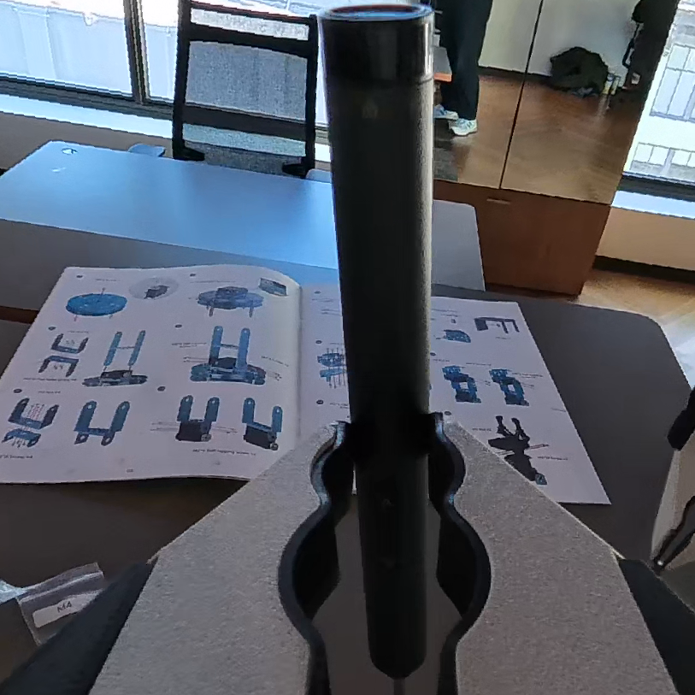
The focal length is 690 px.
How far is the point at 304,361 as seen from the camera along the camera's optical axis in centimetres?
55.6

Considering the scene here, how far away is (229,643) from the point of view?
0.078m

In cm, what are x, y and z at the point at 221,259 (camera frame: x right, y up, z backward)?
(-11.7, 7.2, -70.1)

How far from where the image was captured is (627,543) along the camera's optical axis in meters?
0.411

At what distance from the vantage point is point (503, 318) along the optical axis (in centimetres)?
65.7

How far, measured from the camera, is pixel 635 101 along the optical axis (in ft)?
9.229

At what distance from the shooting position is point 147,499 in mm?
409

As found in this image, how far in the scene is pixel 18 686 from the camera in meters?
0.074

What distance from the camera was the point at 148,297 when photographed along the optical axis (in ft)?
1.999

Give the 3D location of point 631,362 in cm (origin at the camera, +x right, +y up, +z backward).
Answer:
(25.6, -2.0, -61.2)

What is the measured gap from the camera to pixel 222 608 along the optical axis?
3.28 inches
